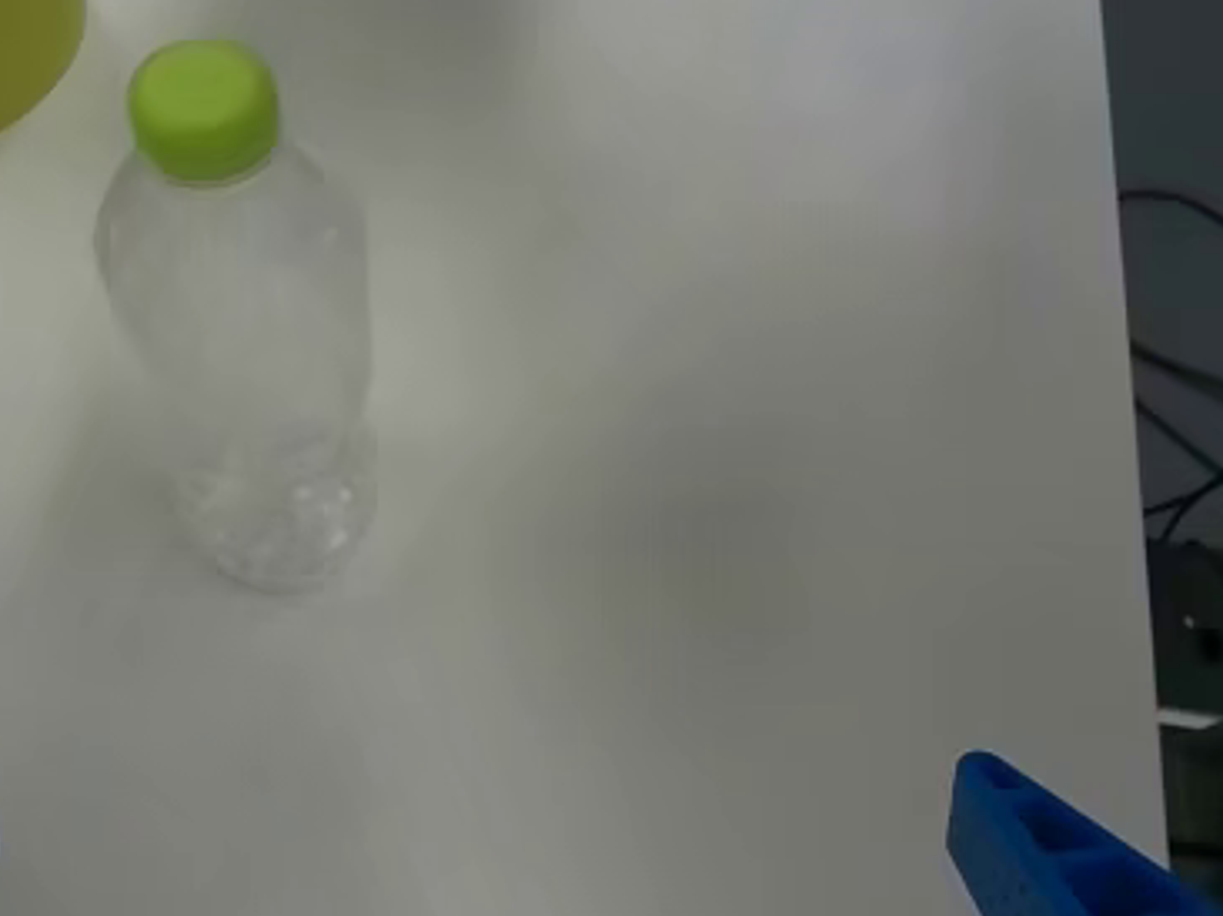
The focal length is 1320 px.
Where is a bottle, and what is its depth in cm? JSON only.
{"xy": [248, 292], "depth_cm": 29.7}
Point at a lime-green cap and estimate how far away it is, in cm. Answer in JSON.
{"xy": [192, 115], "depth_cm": 26.9}
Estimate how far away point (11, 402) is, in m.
0.469
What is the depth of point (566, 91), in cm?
55.0
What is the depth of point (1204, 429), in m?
1.370
